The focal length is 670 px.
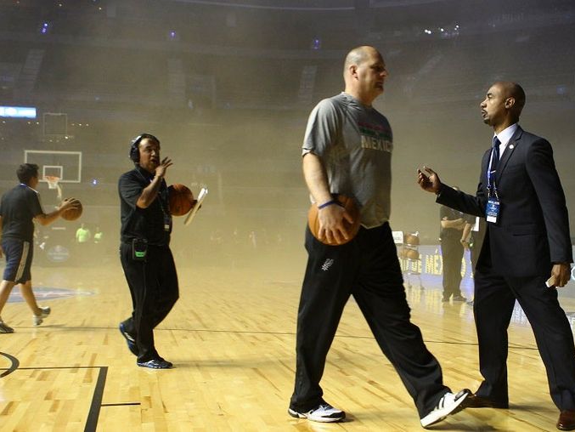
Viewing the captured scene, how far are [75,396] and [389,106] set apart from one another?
79.5 ft

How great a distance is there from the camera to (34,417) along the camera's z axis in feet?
10.5

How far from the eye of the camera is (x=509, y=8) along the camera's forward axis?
2510 cm

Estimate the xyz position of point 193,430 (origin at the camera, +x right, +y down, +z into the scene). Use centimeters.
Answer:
(-42, 95, 298)

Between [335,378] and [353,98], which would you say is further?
[335,378]

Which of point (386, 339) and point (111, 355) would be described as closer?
point (386, 339)

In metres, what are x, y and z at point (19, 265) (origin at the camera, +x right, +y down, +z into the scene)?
(-2.58, 0.48, 6.54)

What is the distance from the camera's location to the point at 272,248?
92.0 feet

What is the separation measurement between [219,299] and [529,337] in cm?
557

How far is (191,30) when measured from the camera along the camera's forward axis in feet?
101

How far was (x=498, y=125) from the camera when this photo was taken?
132 inches

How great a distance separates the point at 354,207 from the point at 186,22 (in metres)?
29.6

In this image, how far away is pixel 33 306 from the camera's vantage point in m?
6.95

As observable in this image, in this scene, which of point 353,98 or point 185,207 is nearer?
point 353,98

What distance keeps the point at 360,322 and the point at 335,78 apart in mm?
23842

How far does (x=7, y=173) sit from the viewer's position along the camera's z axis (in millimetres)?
28019

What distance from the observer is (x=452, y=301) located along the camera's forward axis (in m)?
10.4

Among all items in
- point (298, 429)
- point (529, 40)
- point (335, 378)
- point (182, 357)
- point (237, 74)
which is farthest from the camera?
point (237, 74)

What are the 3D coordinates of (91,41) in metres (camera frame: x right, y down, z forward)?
(-8.43, -7.51, 29.07)

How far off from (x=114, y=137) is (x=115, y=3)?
582 centimetres

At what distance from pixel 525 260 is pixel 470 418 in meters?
0.80

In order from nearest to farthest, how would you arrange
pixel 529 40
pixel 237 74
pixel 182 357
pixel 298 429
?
pixel 298 429, pixel 182 357, pixel 529 40, pixel 237 74

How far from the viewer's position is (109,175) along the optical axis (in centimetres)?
2962
